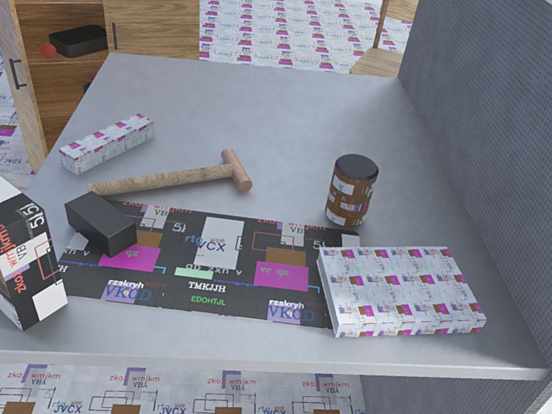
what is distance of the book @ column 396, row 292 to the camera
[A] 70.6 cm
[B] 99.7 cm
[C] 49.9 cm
A

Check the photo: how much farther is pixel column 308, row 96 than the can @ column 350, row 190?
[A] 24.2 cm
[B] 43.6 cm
B

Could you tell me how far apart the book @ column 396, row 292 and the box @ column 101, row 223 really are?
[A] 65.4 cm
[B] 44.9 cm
B

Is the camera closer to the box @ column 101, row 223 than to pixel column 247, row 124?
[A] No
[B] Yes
B

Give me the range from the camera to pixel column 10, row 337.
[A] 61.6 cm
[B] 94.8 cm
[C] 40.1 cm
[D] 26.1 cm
A

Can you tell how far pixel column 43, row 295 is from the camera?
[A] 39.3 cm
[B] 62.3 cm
B

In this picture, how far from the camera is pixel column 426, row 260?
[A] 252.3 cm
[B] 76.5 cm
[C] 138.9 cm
B

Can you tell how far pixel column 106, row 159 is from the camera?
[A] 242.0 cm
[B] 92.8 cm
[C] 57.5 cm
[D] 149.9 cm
B

